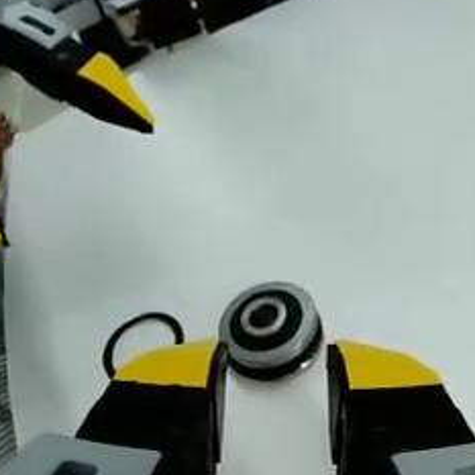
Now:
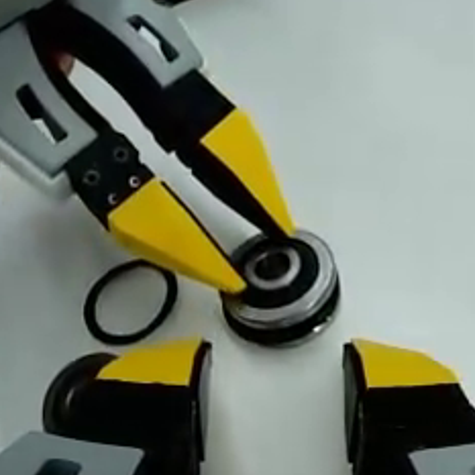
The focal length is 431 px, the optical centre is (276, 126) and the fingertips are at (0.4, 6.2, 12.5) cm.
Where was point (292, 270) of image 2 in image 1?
[280, 318]
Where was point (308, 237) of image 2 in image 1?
[293, 289]
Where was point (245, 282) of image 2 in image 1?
[240, 329]
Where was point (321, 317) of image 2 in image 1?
[306, 354]
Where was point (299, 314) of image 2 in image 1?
[287, 354]
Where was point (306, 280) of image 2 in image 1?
[292, 326]
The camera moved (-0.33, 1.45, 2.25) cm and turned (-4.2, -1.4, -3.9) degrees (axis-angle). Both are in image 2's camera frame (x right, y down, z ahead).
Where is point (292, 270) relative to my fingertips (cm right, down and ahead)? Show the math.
In image 1: (280, 318)
Lens distortion: too large to triangulate
Depth by eye ≈ 13.6 cm
Right of the camera ≈ 0.5 cm
Down from the camera ≈ 4.7 cm
From the fingertips = (right, down, depth) − fingertips = (0.5, 4.7, 13.6) − (0.4, 6.2, 12.5) = (0.1, -1.5, 1.1) cm
Between the fingers? maybe
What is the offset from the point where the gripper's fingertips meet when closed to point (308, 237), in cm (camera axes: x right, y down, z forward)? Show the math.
In image 1: (293, 289)
Lens distortion: too large to triangulate
Depth by eye ≈ 14.7 cm
Right of the camera = (x − centre x) × depth ÷ focal length = (308 − 276) × 14.7 ÷ 431 = 1.1 cm
Down from the camera = (y − centre y) × depth ÷ focal length = (237 − 126) × 14.7 ÷ 431 = 3.8 cm
From the fingertips = (right, down, depth) − fingertips = (1.1, 3.8, 14.7) − (0.4, 6.2, 12.5) = (0.7, -2.4, 2.2) cm
Between the fingers? no
